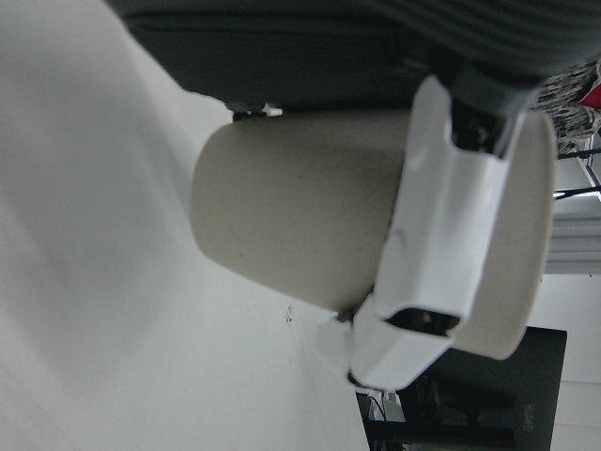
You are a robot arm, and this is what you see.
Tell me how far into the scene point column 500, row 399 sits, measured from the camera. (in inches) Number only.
34.7

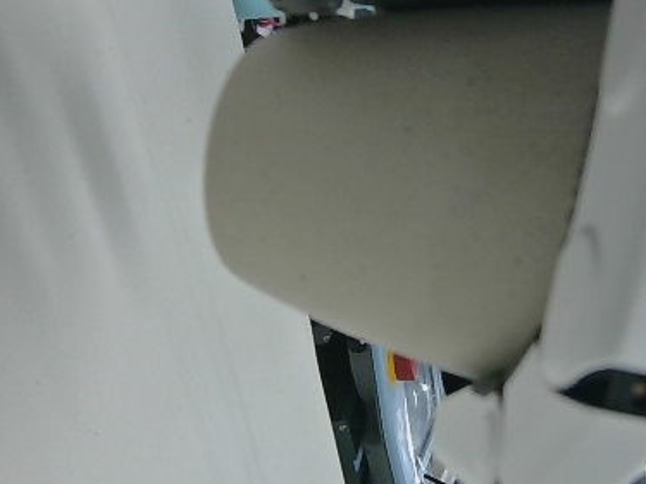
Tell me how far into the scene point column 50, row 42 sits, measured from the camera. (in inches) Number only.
11.6

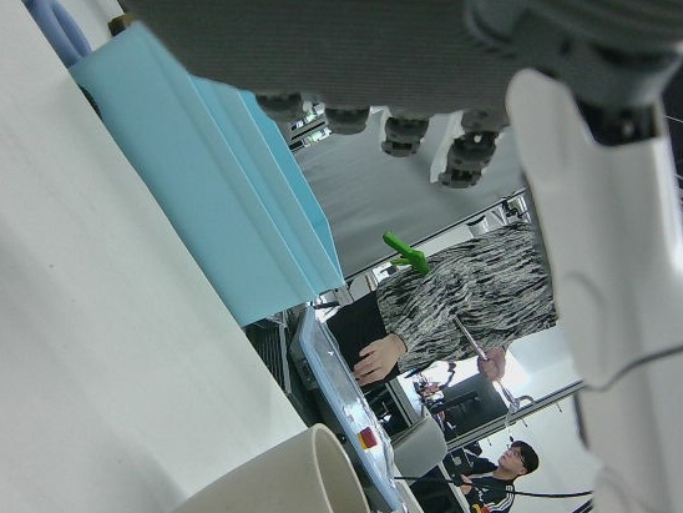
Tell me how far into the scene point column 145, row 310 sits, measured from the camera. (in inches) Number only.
17.0

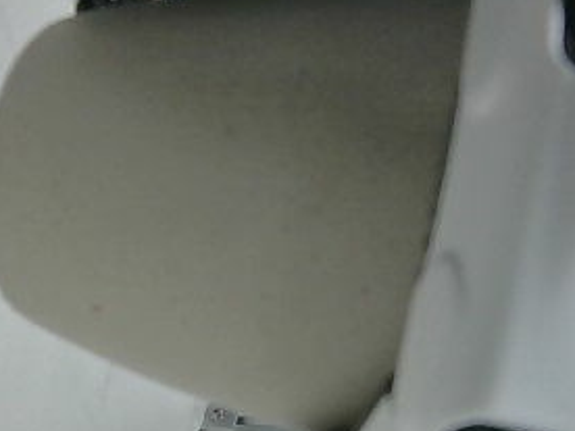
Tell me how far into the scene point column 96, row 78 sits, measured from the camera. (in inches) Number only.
4.7

